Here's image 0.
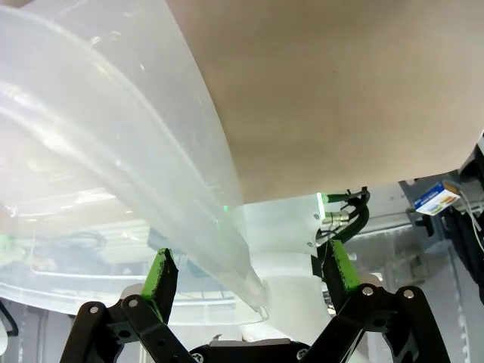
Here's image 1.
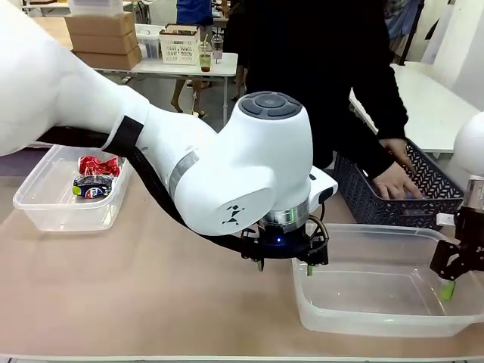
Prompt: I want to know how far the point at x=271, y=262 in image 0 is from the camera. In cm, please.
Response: Maybe 30.2 cm.

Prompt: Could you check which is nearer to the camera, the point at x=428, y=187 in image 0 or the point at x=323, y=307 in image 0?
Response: Should be the point at x=323, y=307 in image 0.

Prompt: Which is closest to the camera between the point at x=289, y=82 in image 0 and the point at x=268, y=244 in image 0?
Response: It's the point at x=289, y=82 in image 0.

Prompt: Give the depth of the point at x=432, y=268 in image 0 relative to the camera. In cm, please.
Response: The point at x=432, y=268 in image 0 sits about 209.7 cm away.

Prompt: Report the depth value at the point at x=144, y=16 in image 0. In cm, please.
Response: Somewhere near 9.8 cm.

